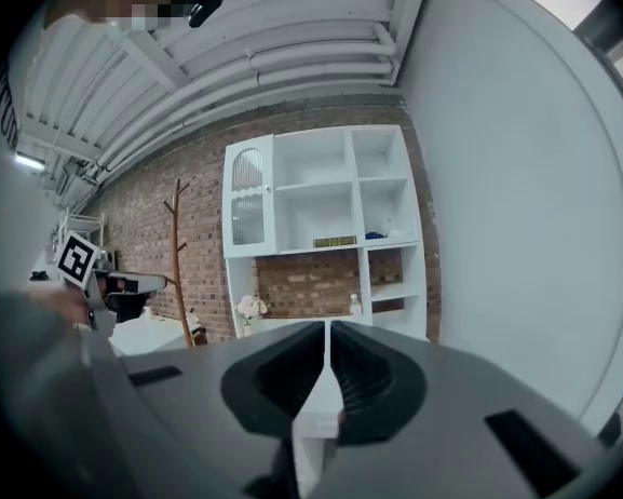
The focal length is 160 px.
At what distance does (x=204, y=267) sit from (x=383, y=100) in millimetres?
2040

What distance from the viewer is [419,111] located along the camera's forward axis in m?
0.836

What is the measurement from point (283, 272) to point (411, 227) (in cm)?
83.4

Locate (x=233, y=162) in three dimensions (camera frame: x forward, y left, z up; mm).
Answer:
(802, 442, 478)

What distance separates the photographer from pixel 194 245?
3.952ft

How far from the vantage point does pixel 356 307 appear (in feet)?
2.973

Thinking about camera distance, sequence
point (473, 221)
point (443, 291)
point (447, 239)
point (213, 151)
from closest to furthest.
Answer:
point (473, 221)
point (447, 239)
point (443, 291)
point (213, 151)

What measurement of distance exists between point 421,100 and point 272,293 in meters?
1.791

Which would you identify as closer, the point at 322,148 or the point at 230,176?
the point at 230,176

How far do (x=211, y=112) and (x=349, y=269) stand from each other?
1758 mm

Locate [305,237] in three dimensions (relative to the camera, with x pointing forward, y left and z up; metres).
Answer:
(1.005, 0.040, 0.077)

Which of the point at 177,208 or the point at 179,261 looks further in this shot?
the point at 179,261

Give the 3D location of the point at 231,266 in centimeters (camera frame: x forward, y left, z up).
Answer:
(84.1, 43.1, -9.3)

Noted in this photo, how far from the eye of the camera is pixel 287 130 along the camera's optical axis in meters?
1.101

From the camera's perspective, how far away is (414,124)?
37.92 inches

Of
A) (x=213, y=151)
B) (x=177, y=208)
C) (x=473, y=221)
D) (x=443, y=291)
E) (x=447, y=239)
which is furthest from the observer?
(x=213, y=151)

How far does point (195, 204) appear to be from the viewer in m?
1.204

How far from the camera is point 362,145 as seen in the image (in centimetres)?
85.9

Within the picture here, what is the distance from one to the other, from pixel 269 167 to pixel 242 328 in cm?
87.3

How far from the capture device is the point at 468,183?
1.980 feet

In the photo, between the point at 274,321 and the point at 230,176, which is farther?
the point at 274,321

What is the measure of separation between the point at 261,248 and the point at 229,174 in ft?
1.515

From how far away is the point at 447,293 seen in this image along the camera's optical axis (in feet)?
2.931
